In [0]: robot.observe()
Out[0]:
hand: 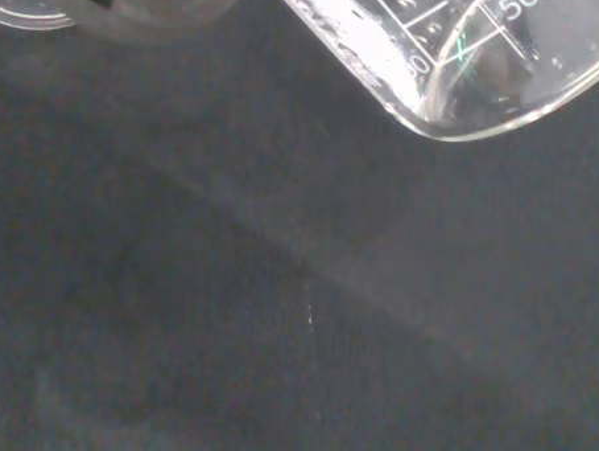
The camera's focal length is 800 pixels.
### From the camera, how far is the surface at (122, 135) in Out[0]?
approx. 25.6 cm

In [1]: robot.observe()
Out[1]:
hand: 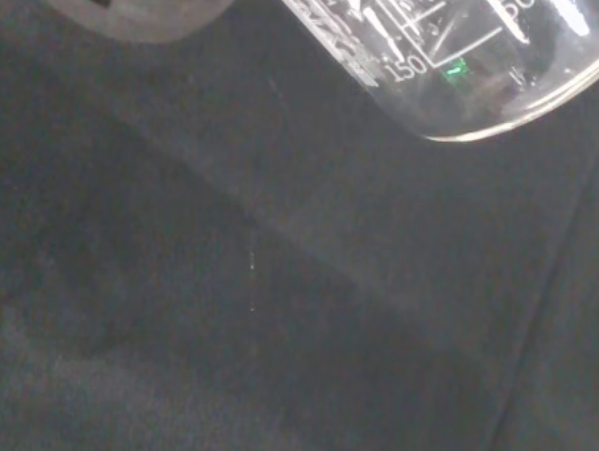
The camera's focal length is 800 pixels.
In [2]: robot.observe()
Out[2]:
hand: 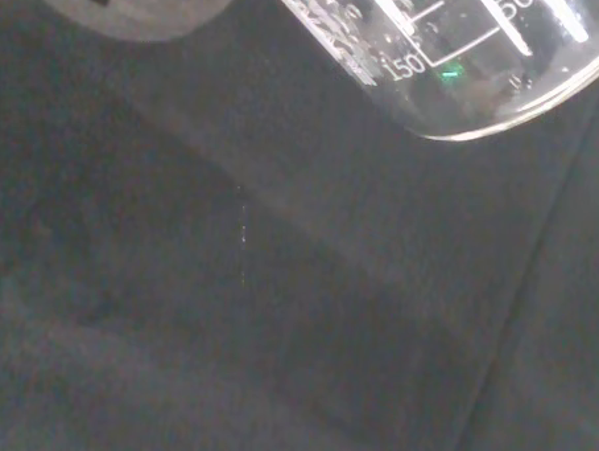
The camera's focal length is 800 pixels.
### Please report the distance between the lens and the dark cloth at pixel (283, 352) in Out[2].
approx. 32.2 cm

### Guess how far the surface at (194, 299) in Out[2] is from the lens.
approx. 29.7 cm

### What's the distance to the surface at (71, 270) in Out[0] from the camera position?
approx. 24.3 cm

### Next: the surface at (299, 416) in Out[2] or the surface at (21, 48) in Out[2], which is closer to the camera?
the surface at (21, 48) in Out[2]

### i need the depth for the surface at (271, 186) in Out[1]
approx. 30.4 cm

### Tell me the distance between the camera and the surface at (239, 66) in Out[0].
approx. 27.7 cm

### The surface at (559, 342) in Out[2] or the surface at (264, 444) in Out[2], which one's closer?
the surface at (264, 444) in Out[2]

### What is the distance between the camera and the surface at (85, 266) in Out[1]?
approx. 26.5 cm

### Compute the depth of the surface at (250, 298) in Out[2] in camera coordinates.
approx. 31.1 cm

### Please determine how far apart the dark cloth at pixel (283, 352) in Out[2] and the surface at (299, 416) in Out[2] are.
approx. 2.8 cm

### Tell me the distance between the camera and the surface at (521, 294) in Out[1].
approx. 38.5 cm

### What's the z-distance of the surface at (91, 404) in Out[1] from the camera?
approx. 26.8 cm

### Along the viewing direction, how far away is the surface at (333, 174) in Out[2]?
approx. 32.9 cm

